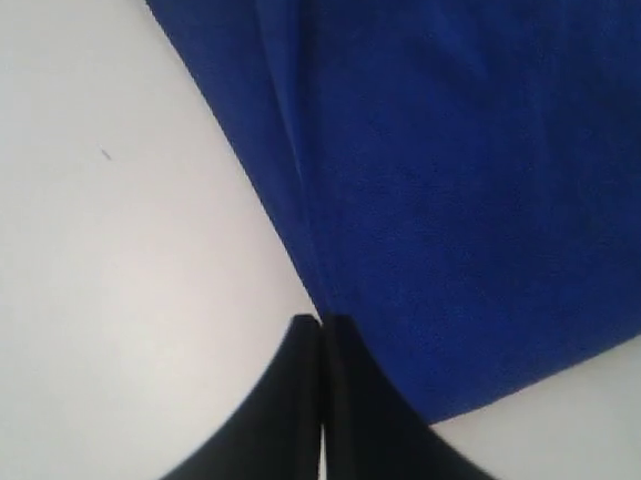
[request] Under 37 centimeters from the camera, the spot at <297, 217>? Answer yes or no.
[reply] yes
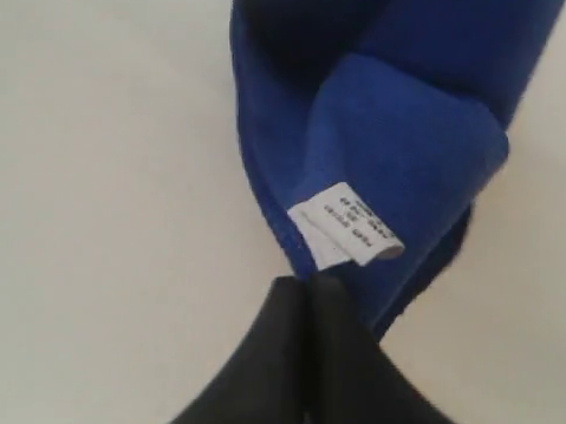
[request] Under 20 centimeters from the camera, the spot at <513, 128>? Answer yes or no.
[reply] no
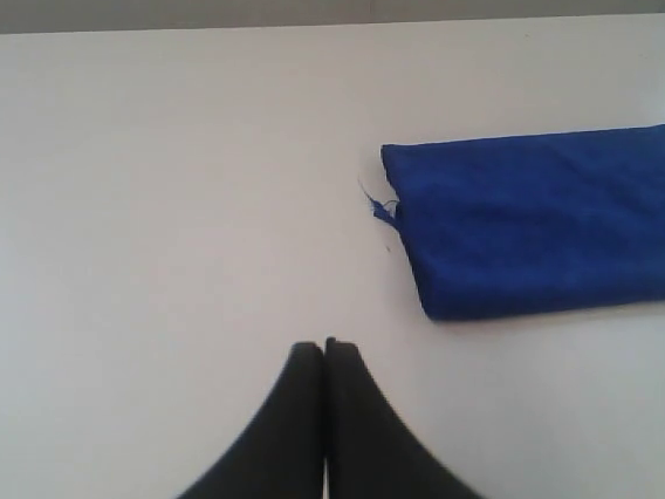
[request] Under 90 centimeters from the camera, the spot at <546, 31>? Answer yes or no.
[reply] yes
